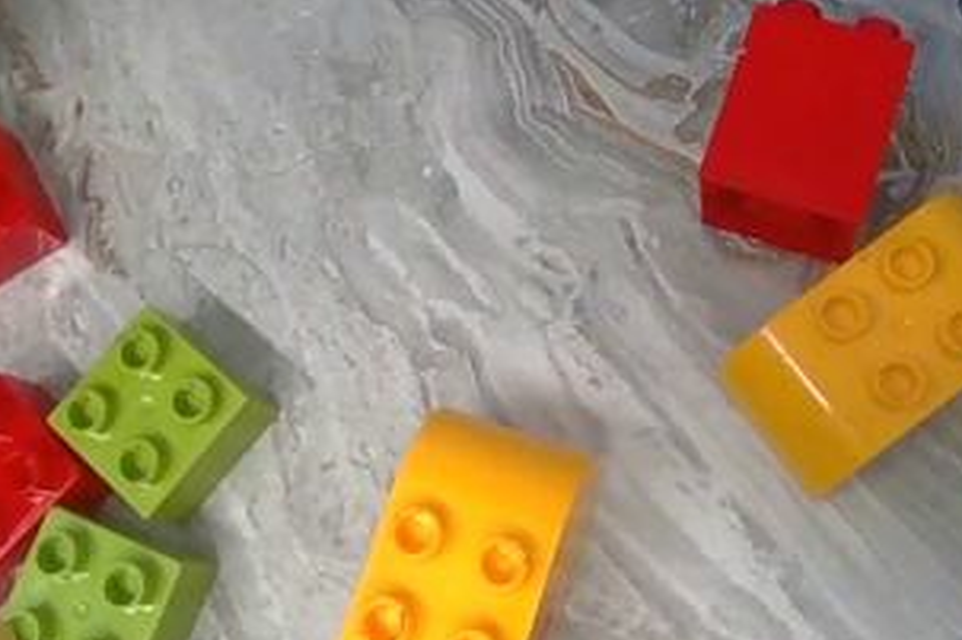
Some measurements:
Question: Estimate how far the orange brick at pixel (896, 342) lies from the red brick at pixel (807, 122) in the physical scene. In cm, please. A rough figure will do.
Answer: 4 cm

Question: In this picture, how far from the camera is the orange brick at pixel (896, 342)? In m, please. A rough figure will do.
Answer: Looks like 0.23 m.

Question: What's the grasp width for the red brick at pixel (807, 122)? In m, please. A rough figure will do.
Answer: Just about 0.03 m.

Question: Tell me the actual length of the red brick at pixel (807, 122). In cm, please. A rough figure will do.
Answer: Roughly 5 cm.

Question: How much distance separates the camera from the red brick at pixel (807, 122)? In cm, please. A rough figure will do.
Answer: 24 cm.

